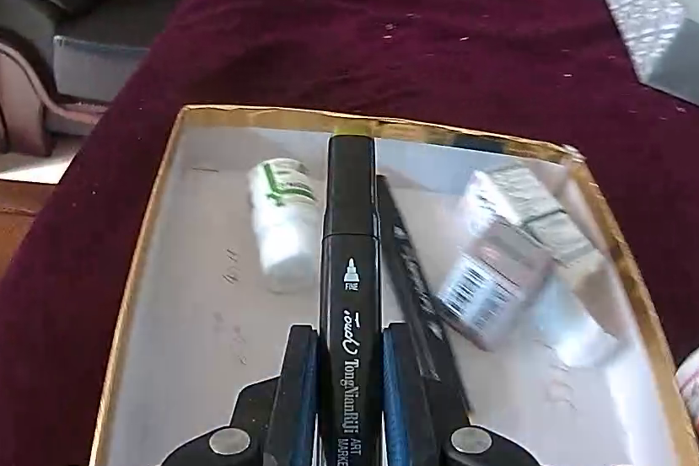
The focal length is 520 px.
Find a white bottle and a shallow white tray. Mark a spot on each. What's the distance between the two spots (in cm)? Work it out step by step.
White bottle: at (286, 222), depth ≈ 21.9 cm
Shallow white tray: at (188, 283), depth ≈ 22.2 cm
Gap in the image plane ≈ 5.2 cm
Depth gap = 22.2 - 21.9 = 0.3 cm
Straight-line distance = sqrt(gap in the image plane^2 + depth gap^2) = sqrt(5.2^2 + 0.3^2) = 5.2 cm
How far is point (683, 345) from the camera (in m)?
0.252
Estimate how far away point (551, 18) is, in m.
0.511
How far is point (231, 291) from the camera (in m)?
0.225
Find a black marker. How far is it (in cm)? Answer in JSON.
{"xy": [349, 317], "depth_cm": 11.1}
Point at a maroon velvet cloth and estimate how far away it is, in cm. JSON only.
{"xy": [426, 22], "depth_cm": 44.1}
